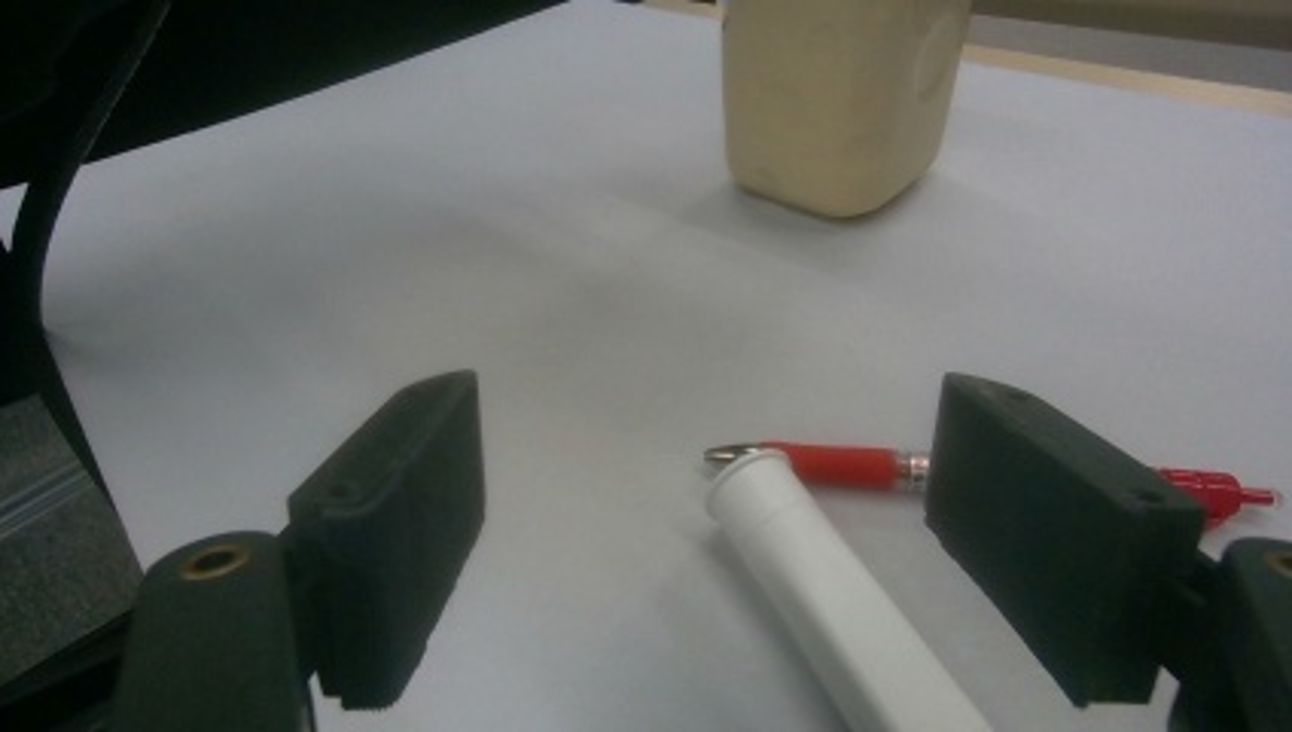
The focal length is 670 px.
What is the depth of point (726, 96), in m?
0.301
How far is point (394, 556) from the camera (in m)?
0.067
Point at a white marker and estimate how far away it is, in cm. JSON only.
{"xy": [830, 602], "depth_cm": 15.0}
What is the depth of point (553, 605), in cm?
17.6
